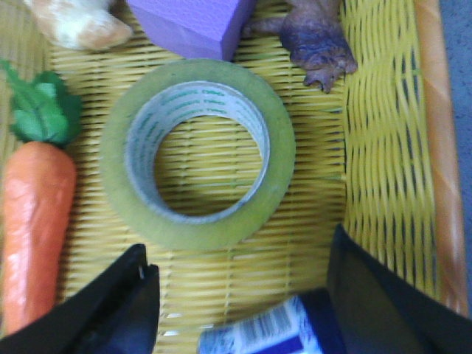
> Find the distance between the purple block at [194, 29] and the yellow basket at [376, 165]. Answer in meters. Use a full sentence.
Measured point to point, the purple block at [194, 29] and the yellow basket at [376, 165] are 0.135 meters apart.
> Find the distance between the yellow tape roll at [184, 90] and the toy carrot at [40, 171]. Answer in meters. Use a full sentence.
Measured point to point, the yellow tape roll at [184, 90] and the toy carrot at [40, 171] are 0.102 meters apart.
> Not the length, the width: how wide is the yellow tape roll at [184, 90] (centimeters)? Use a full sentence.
The yellow tape roll at [184, 90] is roughly 10.9 centimeters across.
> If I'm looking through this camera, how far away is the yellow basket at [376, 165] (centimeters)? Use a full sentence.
The estimated depth of the yellow basket at [376, 165] from the camera is 22.1 centimeters.
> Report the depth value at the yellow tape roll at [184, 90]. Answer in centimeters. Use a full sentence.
Seen from the camera, the yellow tape roll at [184, 90] lies at a depth of 21.8 centimeters.
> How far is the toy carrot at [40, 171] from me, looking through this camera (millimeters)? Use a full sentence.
The camera is separated from the toy carrot at [40, 171] by 225 millimeters.
